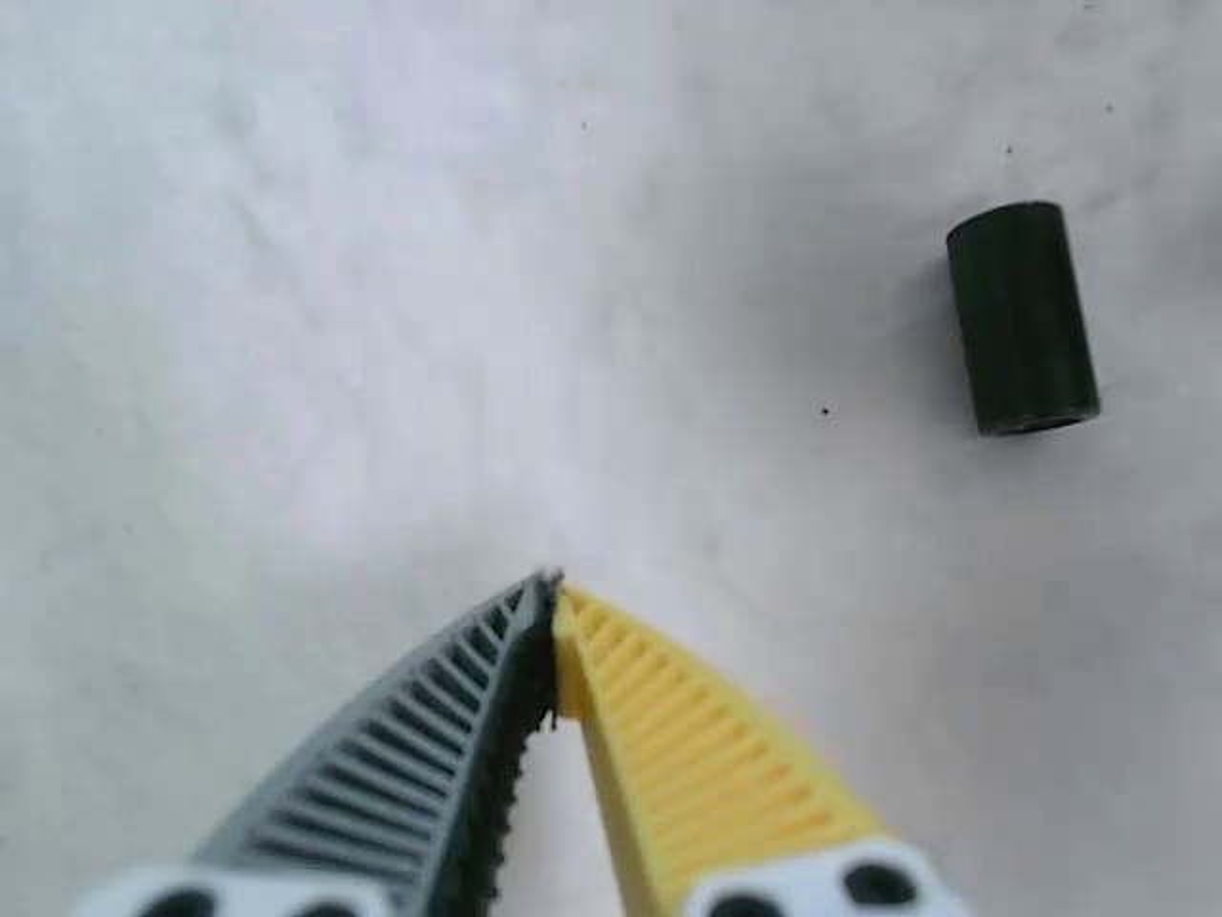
The loose sleeve located at [1022, 316] length in metres? Number only.
0.038

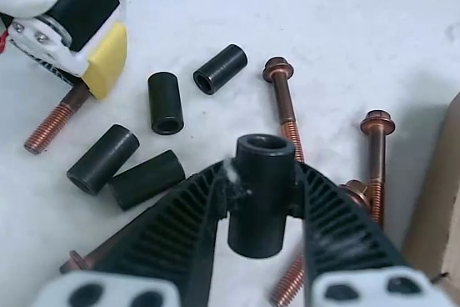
The black sleeve located at [262, 201] length in metres? Number only.
0.042

